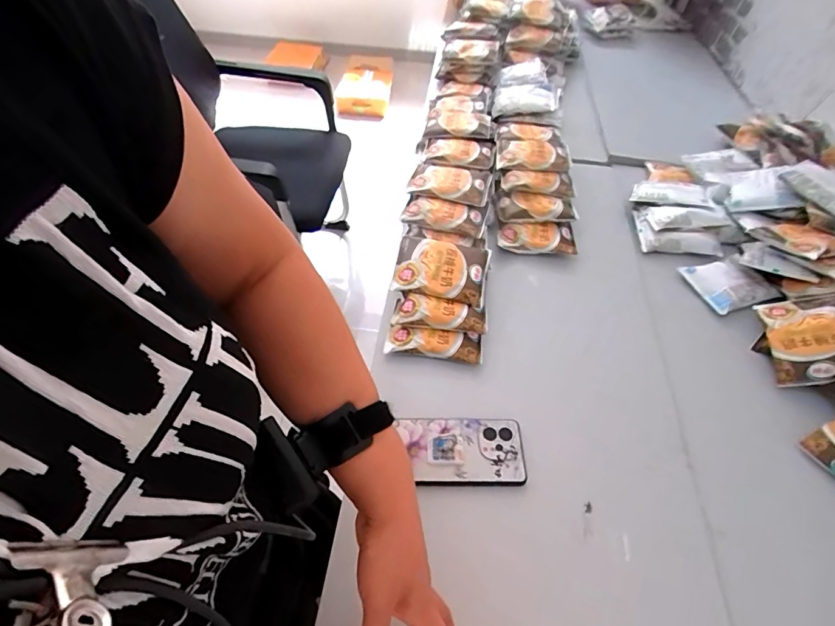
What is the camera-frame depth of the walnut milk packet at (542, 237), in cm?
73.4
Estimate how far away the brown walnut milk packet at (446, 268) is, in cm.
63.2
